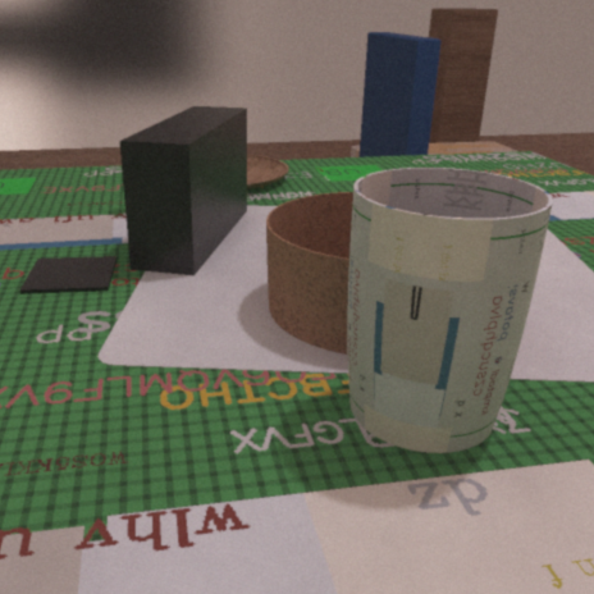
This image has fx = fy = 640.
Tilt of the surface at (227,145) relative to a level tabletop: 90 degrees
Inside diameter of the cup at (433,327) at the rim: 7 cm
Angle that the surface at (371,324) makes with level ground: 87 degrees
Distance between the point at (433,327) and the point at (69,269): 26 cm
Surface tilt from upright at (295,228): 2 degrees
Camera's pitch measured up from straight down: 65 degrees
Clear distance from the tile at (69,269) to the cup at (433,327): 17 cm
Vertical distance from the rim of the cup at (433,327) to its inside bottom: 9 cm
